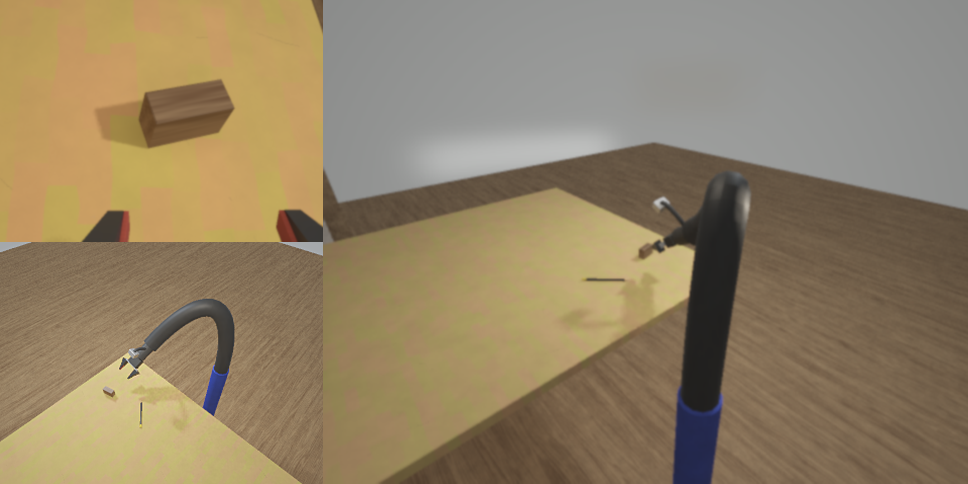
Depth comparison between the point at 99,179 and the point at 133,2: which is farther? point at 133,2
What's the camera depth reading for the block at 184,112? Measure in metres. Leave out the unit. 0.24
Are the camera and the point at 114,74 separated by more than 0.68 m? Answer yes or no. No.
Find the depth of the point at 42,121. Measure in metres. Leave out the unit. 0.26
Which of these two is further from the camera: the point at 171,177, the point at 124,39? point at 124,39
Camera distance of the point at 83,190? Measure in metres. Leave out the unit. 0.24
